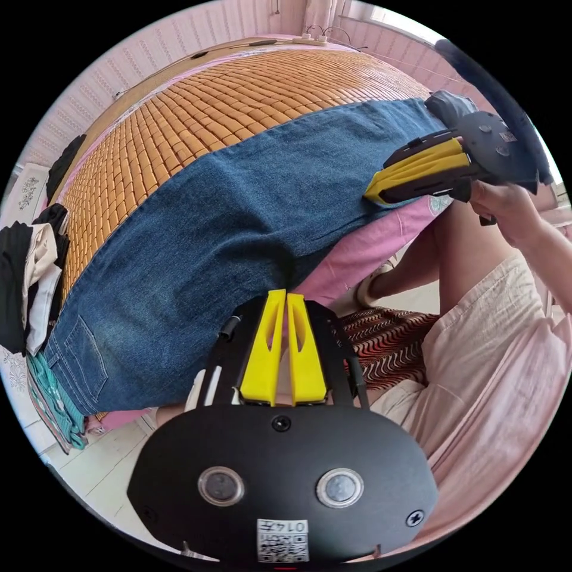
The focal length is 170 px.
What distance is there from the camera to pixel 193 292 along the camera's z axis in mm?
216

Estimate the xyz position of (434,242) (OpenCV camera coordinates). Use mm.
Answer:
(479, -160, 407)

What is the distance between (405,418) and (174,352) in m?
0.36

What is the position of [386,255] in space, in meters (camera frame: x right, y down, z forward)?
(0.185, -0.066, 0.278)

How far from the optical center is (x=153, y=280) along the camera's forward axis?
222 millimetres

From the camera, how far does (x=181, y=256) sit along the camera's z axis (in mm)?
221

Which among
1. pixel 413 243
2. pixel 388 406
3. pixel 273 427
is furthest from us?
pixel 413 243

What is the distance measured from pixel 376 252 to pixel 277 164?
8.97 inches

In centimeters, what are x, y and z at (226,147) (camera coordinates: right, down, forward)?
(-11.3, -26.6, 23.0)

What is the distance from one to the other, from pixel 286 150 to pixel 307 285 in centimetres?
24.3

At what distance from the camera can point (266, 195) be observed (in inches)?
8.94

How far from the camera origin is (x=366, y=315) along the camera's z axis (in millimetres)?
761

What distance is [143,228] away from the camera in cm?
22.0

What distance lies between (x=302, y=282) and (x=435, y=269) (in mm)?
541

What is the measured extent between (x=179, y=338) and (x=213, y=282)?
0.10 meters

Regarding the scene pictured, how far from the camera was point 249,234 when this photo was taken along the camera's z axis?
0.725 feet

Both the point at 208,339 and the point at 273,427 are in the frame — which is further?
the point at 208,339

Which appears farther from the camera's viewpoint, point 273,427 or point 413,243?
point 413,243

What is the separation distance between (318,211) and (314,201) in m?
0.02

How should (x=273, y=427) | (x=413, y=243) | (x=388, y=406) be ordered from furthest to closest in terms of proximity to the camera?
(x=413, y=243), (x=388, y=406), (x=273, y=427)

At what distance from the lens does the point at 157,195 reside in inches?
8.52

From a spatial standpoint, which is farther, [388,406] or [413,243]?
[413,243]

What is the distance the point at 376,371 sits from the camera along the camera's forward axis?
345mm
